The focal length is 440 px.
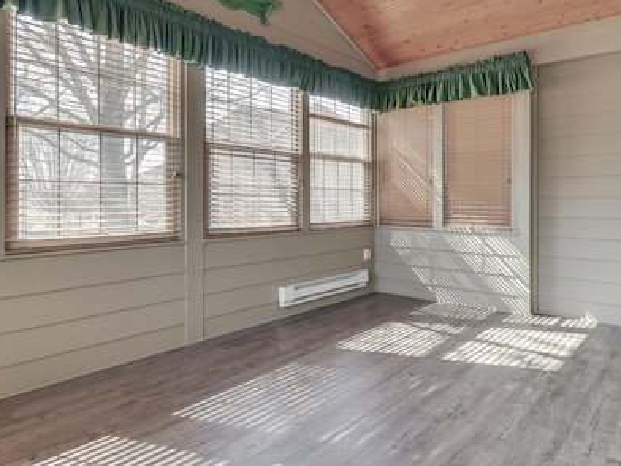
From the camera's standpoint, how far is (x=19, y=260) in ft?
8.89

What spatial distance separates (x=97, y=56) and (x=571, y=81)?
407cm

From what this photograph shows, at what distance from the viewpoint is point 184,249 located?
349 centimetres

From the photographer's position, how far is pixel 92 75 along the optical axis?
2935 mm

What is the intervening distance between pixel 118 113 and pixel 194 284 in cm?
139

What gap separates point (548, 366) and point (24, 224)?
3500 millimetres

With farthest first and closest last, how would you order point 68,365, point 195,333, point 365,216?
1. point 365,216
2. point 195,333
3. point 68,365

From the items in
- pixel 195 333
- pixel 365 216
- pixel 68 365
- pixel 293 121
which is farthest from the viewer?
pixel 365 216

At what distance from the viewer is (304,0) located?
14.0 feet

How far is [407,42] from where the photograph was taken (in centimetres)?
462

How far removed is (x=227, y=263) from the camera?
3.79 metres

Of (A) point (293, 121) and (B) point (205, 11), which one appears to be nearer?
(B) point (205, 11)

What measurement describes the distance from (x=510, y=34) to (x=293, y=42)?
7.03ft

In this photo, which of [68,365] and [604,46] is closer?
[68,365]

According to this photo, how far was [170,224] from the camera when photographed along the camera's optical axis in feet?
11.3

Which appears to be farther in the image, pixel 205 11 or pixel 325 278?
pixel 325 278

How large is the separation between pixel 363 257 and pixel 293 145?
1648 millimetres

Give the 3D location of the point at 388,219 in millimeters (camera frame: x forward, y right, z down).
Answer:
(5269, 954, -174)

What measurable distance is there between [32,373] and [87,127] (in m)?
1.54

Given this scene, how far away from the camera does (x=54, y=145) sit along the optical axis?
9.26 feet

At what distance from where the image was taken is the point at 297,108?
4.33 metres

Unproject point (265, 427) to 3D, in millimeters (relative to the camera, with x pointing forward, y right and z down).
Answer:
(2361, -222, 980)

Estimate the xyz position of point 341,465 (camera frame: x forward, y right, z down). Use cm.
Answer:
(203, 14, 101)
